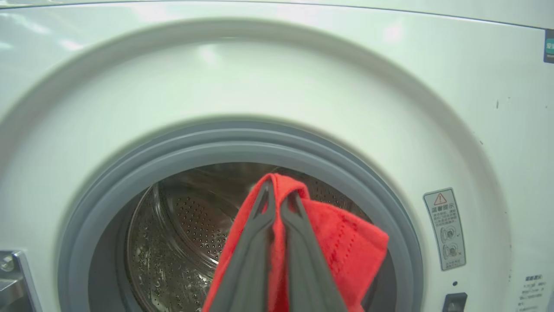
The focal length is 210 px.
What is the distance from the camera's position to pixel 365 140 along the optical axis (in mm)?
162

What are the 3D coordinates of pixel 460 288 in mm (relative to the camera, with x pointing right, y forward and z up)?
(173, 193, -116)

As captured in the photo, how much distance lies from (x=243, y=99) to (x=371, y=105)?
9.4cm

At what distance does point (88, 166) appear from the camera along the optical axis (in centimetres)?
16.1

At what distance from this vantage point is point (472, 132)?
145mm

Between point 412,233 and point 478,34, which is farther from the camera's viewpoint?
point 412,233

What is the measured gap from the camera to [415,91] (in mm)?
145

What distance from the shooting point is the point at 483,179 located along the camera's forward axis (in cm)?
15.9

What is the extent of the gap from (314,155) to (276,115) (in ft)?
0.137

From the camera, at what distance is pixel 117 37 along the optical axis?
0.134 meters

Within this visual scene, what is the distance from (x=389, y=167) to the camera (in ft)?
0.547

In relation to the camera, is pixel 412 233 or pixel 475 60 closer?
pixel 475 60

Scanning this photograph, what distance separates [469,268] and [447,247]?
34 millimetres

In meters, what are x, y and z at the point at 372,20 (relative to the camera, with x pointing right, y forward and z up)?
(0.060, 0.130, 0.093)

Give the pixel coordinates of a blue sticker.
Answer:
(549, 45)

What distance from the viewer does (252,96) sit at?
15.3cm

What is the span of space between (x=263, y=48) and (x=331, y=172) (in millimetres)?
102
